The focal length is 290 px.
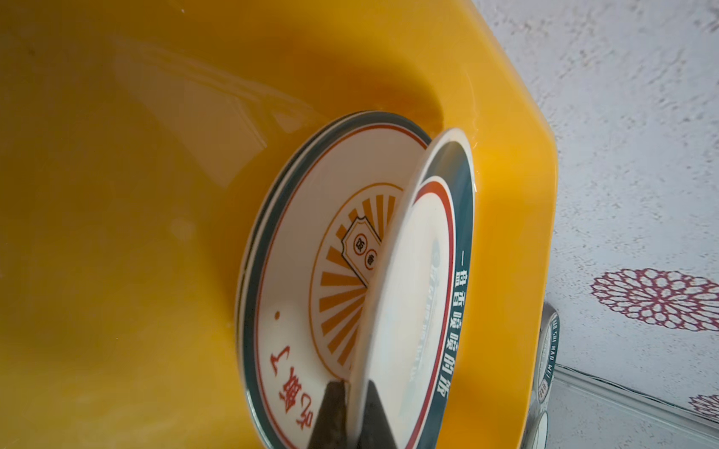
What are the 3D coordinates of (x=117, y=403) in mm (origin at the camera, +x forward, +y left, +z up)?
(94, 85, -59)

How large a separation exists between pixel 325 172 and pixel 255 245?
0.043 meters

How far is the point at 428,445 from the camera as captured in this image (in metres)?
0.176

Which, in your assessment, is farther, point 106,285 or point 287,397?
point 287,397

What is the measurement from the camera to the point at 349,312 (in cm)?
15.1

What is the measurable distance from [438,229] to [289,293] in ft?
0.319

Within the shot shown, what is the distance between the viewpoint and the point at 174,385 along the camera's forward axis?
10.7 centimetres

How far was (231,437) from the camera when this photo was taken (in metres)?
0.126

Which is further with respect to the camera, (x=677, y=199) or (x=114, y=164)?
(x=677, y=199)

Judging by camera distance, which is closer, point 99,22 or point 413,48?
point 99,22

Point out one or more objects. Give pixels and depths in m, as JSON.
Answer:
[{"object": "teal-rimmed plate", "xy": [426, 290], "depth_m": 0.177}, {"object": "sunburst plate", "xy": [320, 290], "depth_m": 0.132}]

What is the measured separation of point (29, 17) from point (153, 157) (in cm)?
4.1

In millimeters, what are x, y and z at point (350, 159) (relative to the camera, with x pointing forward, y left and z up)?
(134, 5, 28)

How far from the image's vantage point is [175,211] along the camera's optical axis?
103 mm

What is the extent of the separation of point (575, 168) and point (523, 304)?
208 millimetres

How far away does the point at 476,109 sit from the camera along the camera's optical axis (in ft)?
0.561

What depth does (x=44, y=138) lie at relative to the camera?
0.078 m

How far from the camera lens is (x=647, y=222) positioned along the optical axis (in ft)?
1.220
